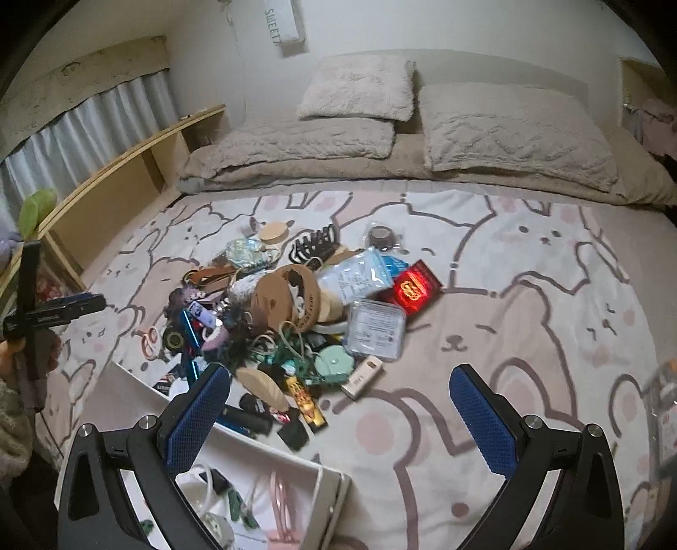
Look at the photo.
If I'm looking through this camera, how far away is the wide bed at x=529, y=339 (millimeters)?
291 millimeters

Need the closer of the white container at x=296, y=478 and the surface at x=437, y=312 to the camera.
the white container at x=296, y=478

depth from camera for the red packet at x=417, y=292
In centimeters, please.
36.4 centimeters

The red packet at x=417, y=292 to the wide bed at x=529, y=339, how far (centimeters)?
18.1 centimeters

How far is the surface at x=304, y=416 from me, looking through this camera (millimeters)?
279 millimeters

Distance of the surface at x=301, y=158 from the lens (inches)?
28.8 inches

